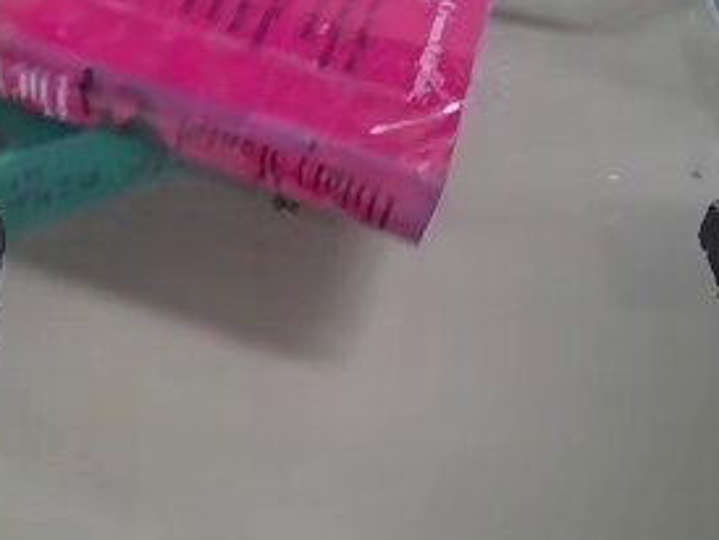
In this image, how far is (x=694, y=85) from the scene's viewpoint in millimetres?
397

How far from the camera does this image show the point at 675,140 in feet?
1.23

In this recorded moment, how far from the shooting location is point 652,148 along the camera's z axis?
0.37m

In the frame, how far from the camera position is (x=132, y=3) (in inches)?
10.97

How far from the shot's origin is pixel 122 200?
300 millimetres

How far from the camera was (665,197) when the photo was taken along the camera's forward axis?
0.36 meters

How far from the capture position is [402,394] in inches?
11.33

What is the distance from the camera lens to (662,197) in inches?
14.04

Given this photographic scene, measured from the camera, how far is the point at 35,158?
276 millimetres
